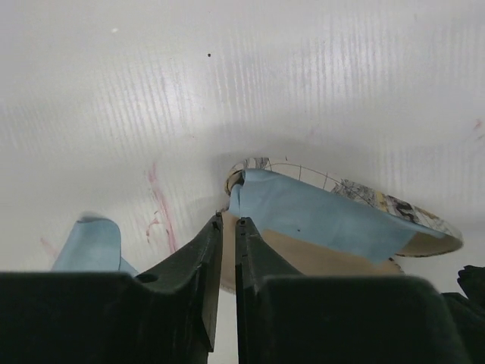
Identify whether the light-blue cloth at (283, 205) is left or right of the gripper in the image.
Right, judging by the image.
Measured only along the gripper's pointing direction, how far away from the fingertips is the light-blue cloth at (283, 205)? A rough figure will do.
The light-blue cloth at (283, 205): 4 centimetres.
